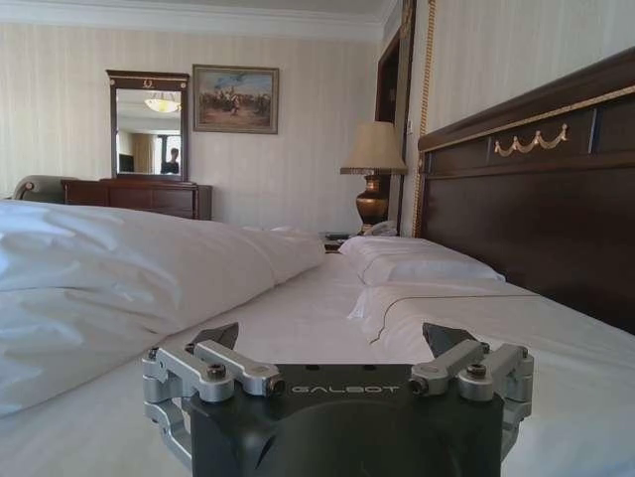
- What distance separates pixel (x=282, y=23) from pixel (x=328, y=166), in metres? Tell me briefly.
- Looks like 1.4 m.
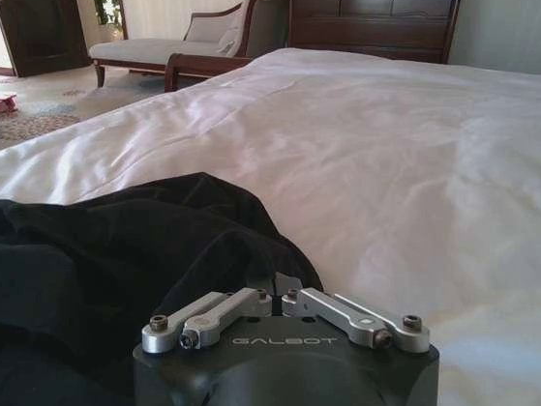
- What distance separates pixel (x=506, y=340) from pixel (x=369, y=2), in metres? Tell me briefly.
- Looks like 2.7 m.
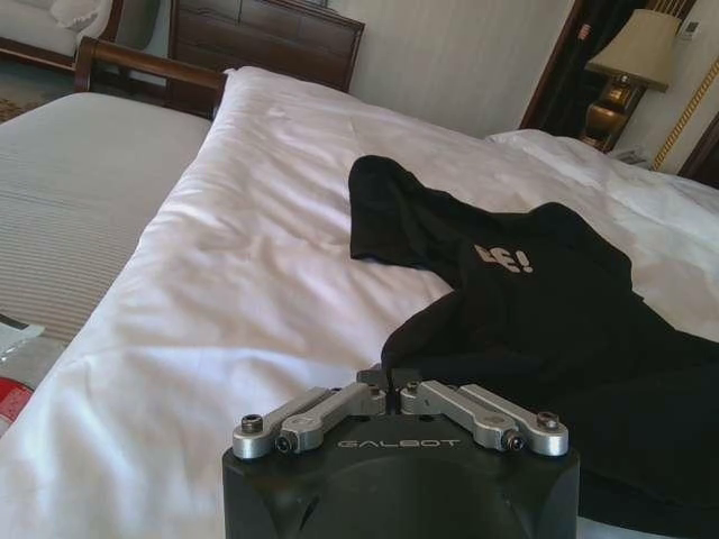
- What distance separates pixel (x=37, y=286) from pixel (x=280, y=211), in metres? Tell me briefly.
- Looks like 0.3 m.
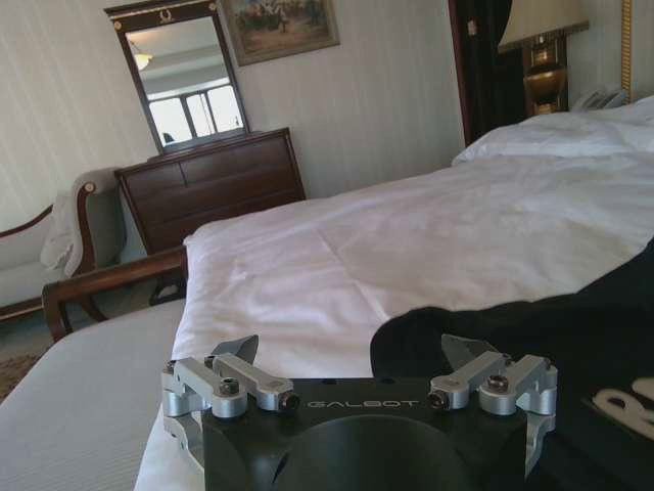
- What distance separates pixel (x=627, y=377) from pixel (x=165, y=195), in metres? Tell me briefly.
- Looks like 2.7 m.
